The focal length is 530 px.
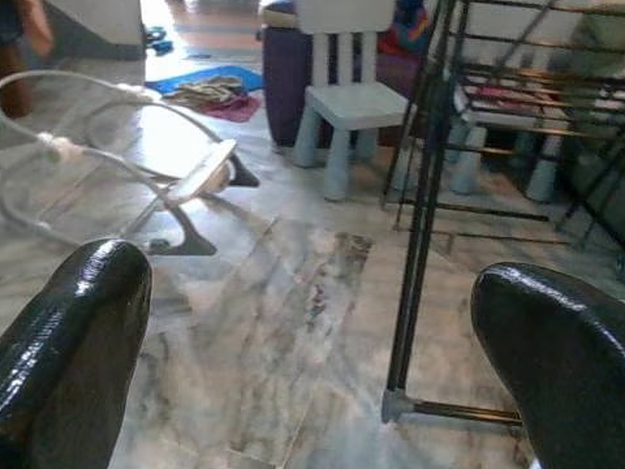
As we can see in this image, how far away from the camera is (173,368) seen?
1012mm

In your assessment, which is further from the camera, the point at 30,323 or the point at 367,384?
the point at 367,384

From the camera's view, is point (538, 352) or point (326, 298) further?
point (326, 298)

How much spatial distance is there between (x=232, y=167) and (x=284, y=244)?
29.1cm

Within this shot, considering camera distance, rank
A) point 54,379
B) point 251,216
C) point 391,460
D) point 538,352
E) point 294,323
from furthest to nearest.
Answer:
point 251,216
point 294,323
point 391,460
point 538,352
point 54,379

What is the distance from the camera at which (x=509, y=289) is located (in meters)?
0.09

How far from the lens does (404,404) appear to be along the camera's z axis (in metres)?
0.93

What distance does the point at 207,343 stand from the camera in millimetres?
1071

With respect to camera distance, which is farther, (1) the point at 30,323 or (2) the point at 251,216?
(2) the point at 251,216

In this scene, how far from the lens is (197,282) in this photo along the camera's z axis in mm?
1223

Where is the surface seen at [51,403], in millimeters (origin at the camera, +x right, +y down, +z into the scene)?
(-31, 20, 60)

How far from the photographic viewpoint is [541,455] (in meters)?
0.09

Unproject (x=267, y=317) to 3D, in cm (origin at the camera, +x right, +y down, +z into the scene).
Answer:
(-9.8, 18.2, 115.1)

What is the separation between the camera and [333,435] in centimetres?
92.9

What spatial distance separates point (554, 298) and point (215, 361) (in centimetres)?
100.9

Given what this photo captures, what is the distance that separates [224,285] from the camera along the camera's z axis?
48.05 inches

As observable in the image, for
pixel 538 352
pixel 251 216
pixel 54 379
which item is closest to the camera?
pixel 54 379

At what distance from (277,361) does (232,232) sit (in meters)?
0.45

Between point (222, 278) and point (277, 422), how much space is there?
411mm

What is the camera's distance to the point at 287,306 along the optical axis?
3.888 ft

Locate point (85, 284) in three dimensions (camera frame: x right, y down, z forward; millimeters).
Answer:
(-34, 8, 78)

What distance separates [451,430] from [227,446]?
40.4 centimetres

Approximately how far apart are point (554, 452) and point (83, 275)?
78mm
